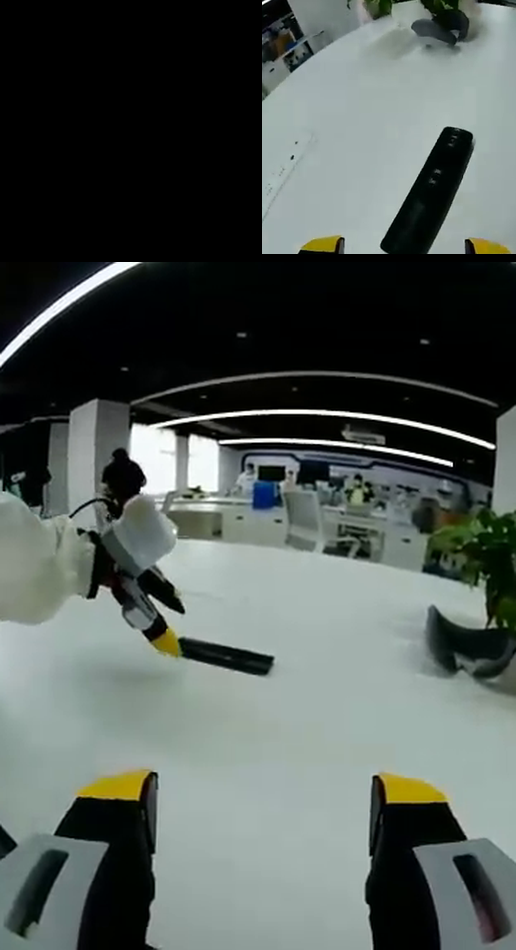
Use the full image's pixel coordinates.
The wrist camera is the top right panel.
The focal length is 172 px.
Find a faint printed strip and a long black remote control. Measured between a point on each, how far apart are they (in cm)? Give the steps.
Faint printed strip: pixel (276, 189), depth: about 23.0 cm
Long black remote control: pixel (429, 195), depth: about 16.1 cm
Offset in the image plane: about 24.8 cm
Depth offset = 23.0 - 16.1 = 6.9 cm
Total distance = sqrt(offset in the image plane^2 + depth offset^2) = sqrt(24.8^2 + 6.9^2) = 25.7 cm
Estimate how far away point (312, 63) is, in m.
0.577
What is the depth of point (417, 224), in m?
0.149
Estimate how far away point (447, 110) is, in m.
0.234
